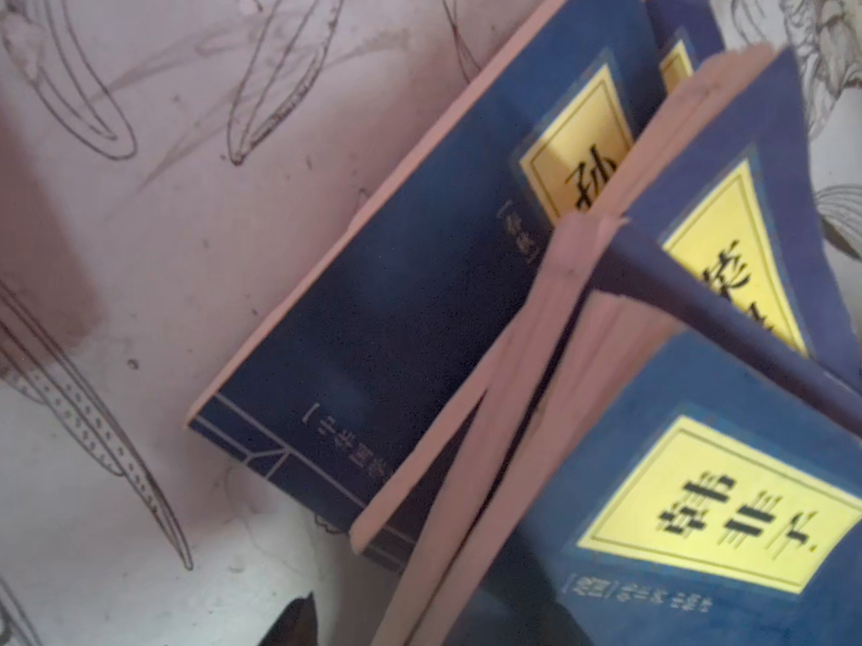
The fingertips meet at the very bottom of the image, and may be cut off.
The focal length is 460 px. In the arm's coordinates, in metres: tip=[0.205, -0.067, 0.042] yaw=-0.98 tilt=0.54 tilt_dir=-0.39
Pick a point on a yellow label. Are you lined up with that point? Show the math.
Yellow label: pixel (711, 508)
Going straight down, the gripper lands at: (421, 632)
Error right in the picture ≈ 0.059 m
Error up in the picture ≈ 0.020 m
Picture right, in the arm's axes = (cos(yaw), sin(yaw)) = (cos(-0.98), sin(-0.98)) = (0.557, -0.830)
Picture up, in the arm's axes = (-sin(yaw), cos(yaw)) = (0.830, 0.557)
Move = error right × picture right + error up × picture up = 0.059 × (0.557, -0.830) + 0.020 × (0.830, 0.557) = (0.049, -0.038) m
Target = tip + move = (0.205, -0.067) + (0.049, -0.038) = (0.254, -0.105) m
Distance to move = √(0.049² + (-0.038)²) = 0.062 m
Lined up (within 0.02 m)? 0.062 ≥ 0.02, so no
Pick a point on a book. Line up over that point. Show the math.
Book: pixel (335, 386)
Going straight down, the gripper lands at: (421, 632)
Error right in the picture ≈ -0.010 m
Error up in the picture ≈ 0.046 m
Picture right, in the arm's axes = (cos(yaw), sin(yaw)) = (cos(-0.98), sin(-0.98)) = (0.557, -0.830)
Picture up, in the arm's axes = (-sin(yaw), cos(yaw)) = (0.830, 0.557)
Move = error right × picture right + error up × picture up = -0.010 × (0.557, -0.830) + 0.046 × (0.830, 0.557) = (0.033, 0.034) m
Target = tip + move = (0.205, -0.067) + (0.033, 0.034) = (0.238, -0.033) m
Distance to move = √(0.033² + 0.034²) = 0.047 m
Lined up before the move (within 0.02 m)? 0.047 ≥ 0.02, so no
